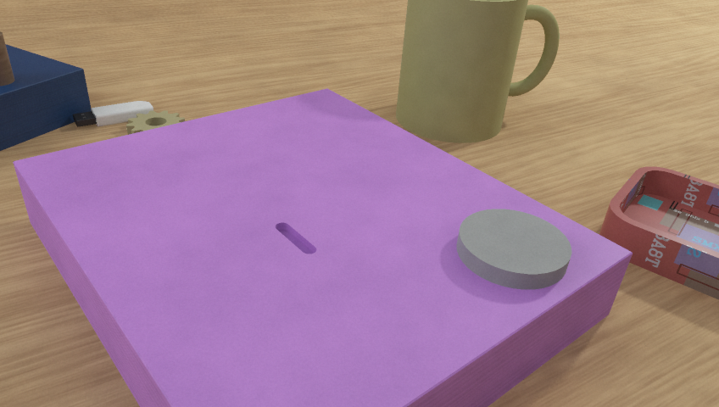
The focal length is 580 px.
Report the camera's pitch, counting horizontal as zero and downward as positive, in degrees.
32 degrees.
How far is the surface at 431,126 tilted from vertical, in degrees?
0 degrees.
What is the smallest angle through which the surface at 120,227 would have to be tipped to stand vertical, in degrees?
90 degrees.
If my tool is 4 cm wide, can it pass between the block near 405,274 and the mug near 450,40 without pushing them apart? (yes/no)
Yes.
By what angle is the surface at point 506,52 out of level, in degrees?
90 degrees.
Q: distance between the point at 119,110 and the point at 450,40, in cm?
22 cm.
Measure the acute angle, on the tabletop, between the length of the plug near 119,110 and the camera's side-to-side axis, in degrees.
33 degrees.
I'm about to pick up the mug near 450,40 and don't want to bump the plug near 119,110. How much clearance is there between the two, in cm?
17 cm.
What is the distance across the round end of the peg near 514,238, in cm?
4 cm.
